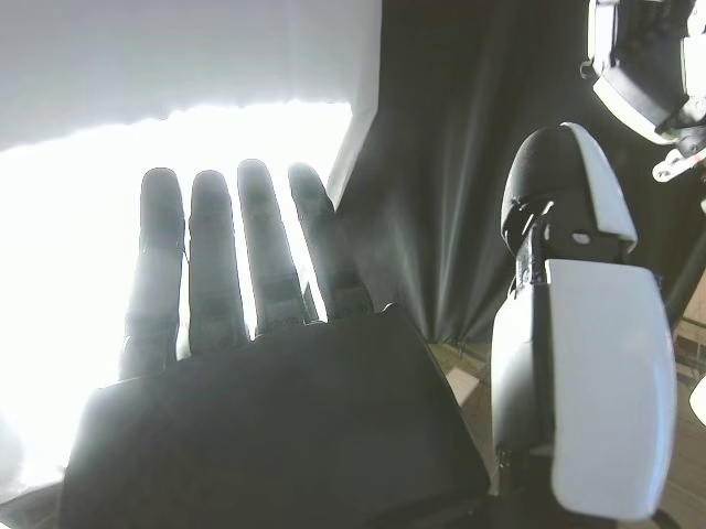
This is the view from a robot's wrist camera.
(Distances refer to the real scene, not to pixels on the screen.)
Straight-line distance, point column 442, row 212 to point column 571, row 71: 39.0 cm.
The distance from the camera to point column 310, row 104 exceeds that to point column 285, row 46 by 7.9 cm.
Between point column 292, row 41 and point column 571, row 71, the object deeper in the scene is point column 571, row 71.
